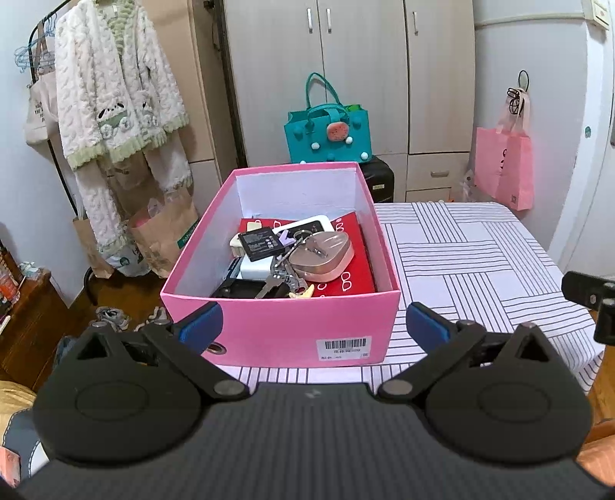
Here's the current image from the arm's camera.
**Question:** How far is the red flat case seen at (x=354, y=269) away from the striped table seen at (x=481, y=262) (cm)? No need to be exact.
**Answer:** 22 centimeters

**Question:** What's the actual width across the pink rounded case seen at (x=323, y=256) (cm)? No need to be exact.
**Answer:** 8 centimeters

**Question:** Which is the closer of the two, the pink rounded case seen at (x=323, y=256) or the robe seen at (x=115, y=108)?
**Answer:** the pink rounded case

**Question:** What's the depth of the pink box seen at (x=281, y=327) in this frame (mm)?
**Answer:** 237 millimeters

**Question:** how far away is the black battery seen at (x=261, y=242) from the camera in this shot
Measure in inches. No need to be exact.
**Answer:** 16 inches

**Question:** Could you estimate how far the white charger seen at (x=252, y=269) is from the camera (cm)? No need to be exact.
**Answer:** 36 centimeters

